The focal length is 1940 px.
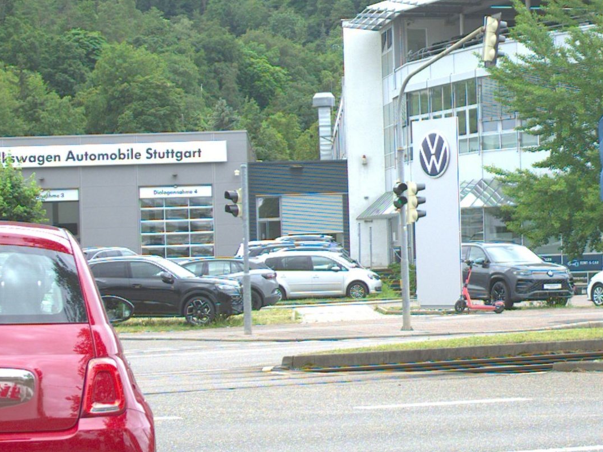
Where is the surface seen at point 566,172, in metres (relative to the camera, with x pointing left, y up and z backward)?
(-10.93, 2.20, -79.55)

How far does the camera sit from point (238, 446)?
13.0 m

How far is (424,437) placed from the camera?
13.5 meters

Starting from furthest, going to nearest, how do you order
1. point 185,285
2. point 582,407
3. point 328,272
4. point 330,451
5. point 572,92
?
point 572,92
point 328,272
point 185,285
point 582,407
point 330,451

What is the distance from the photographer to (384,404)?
1628 cm

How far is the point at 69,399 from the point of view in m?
7.44

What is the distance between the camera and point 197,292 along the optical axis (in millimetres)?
42561

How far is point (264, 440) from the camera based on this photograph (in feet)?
43.6

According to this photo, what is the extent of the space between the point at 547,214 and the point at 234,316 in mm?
30067

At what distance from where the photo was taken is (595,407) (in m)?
15.6

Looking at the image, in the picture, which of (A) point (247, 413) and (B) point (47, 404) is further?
(A) point (247, 413)

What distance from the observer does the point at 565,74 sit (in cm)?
6868

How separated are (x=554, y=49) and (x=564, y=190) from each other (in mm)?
4991

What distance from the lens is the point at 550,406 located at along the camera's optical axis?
15.7 meters

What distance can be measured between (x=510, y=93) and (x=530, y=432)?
57.9 meters

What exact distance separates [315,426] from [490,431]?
4.65ft

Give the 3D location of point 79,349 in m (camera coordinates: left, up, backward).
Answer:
(0.86, -0.48, -7.56)

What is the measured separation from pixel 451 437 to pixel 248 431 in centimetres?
150

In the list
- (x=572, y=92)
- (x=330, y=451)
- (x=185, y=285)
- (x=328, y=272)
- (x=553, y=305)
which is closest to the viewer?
(x=330, y=451)

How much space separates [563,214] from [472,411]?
176 ft

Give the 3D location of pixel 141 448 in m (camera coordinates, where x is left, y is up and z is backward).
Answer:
(0.62, -0.85, -7.48)

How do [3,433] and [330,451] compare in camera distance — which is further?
[330,451]

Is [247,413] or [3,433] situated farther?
[247,413]
